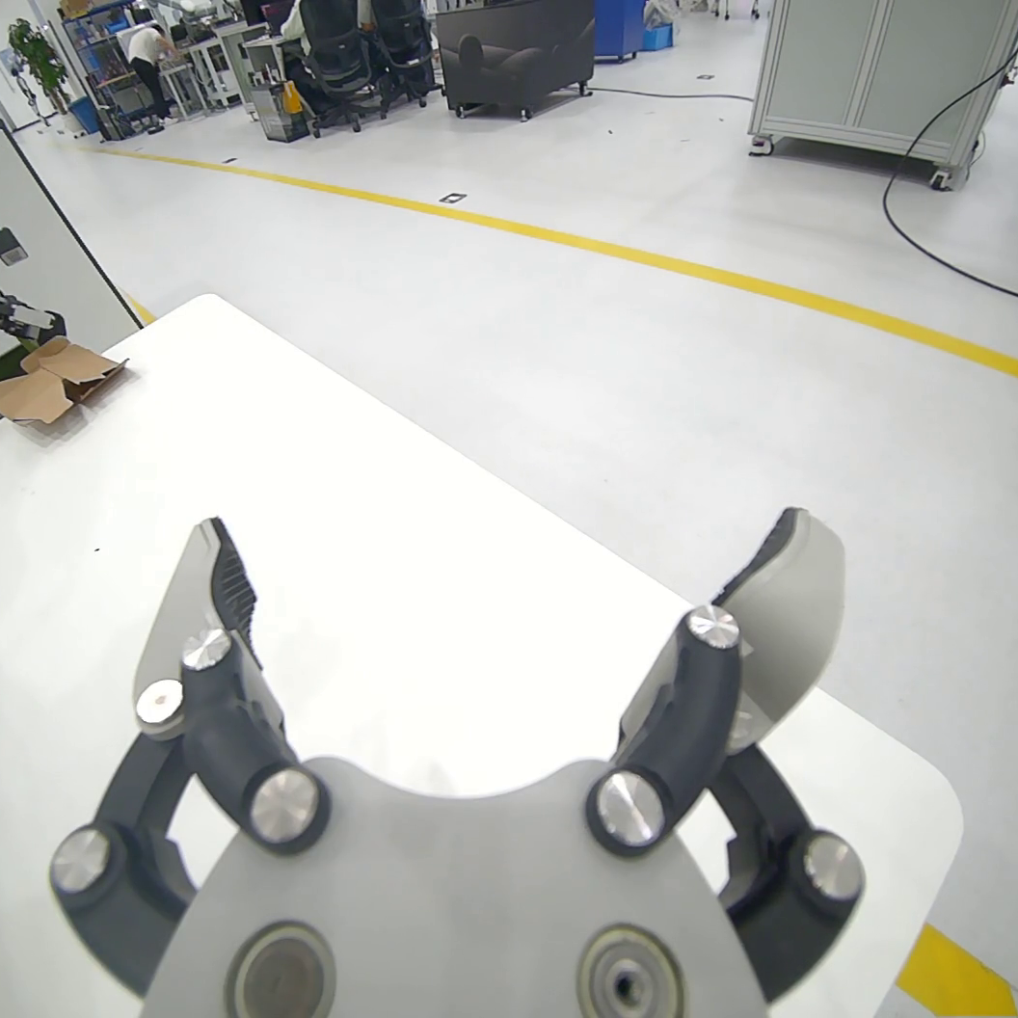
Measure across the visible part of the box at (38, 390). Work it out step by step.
True span ≈ 13.4 cm
Edges: (4, 416), (91, 352)
Span in the image = √((91 − 4)² + (416 − 352)²) = 108 px
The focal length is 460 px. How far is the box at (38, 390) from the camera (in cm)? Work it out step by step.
Depth = focal length × true span / span in the image = 460 × 13.4 / 108 = 57.1 cm
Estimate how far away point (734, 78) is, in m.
3.10
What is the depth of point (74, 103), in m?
3.79
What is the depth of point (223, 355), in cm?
60.3
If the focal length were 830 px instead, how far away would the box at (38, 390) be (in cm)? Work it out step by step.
Depth = focal length × true span / span in the image = 830 × 13.4 / 108 = 103.0 cm
